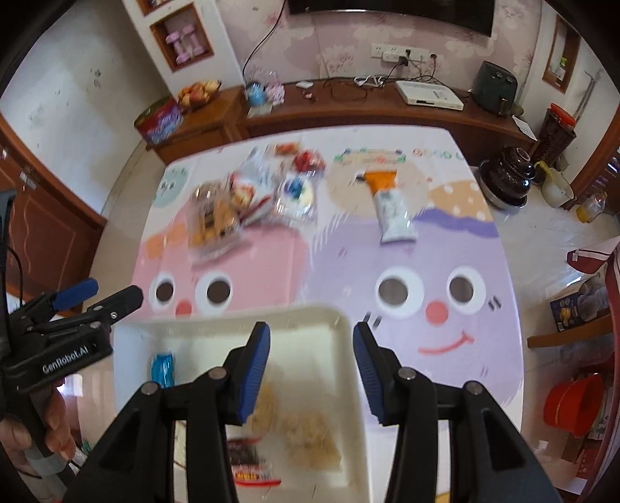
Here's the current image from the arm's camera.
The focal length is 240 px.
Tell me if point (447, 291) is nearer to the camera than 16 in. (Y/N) Y
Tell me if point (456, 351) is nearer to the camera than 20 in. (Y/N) Y
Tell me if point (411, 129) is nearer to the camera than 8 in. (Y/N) N
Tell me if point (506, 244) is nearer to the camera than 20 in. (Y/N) N
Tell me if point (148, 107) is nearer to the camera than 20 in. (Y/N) N
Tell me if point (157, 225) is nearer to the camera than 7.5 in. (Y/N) N
